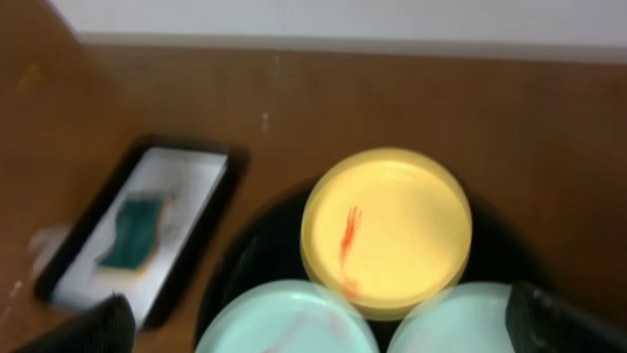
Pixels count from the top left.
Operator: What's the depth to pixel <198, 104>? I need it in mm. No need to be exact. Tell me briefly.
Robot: Roughly 671 millimetres.
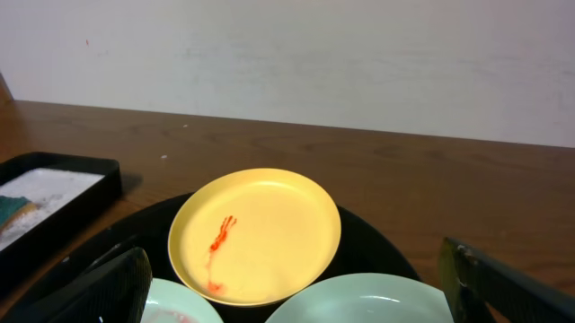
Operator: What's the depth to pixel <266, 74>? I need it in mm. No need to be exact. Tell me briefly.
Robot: Roughly 602 millimetres.
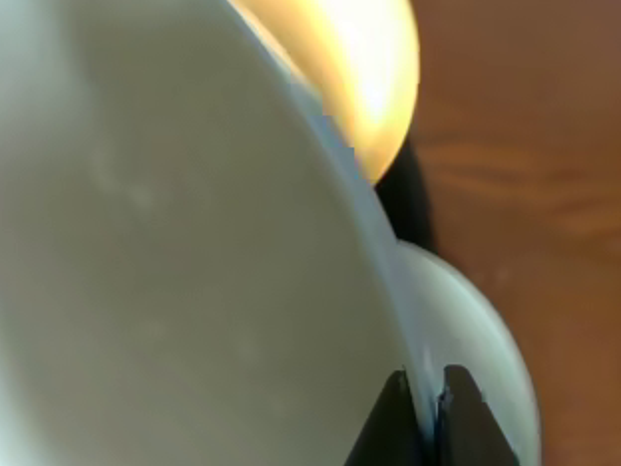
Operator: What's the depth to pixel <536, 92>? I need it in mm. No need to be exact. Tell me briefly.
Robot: Roughly 439 millimetres.
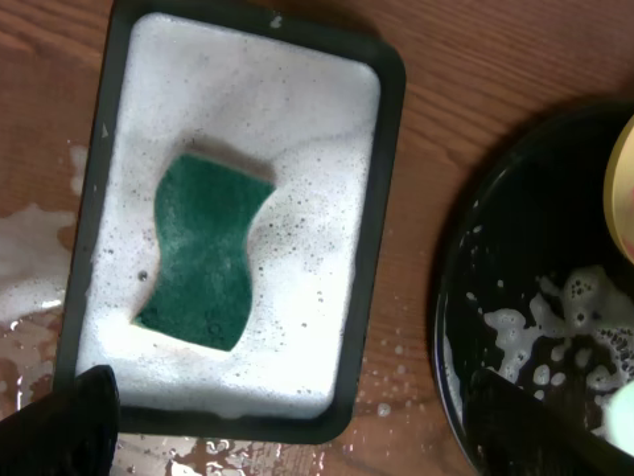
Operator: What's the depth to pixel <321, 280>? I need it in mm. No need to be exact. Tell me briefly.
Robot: Roughly 301 millimetres.
